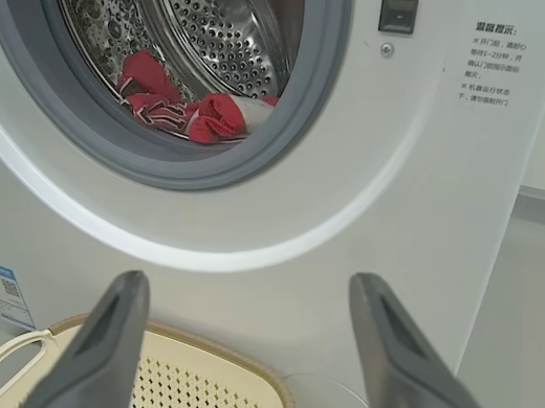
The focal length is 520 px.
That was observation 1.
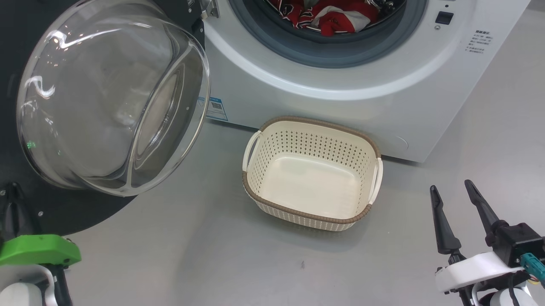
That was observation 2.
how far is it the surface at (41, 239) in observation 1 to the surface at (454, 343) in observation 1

About 0.420 m

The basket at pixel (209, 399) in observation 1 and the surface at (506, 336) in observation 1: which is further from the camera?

The surface at (506, 336) in observation 1

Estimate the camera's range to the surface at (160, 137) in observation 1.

About 0.507 m

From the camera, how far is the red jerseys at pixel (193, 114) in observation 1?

About 0.526 m

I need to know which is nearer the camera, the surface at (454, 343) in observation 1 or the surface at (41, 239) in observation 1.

The surface at (454, 343) in observation 1

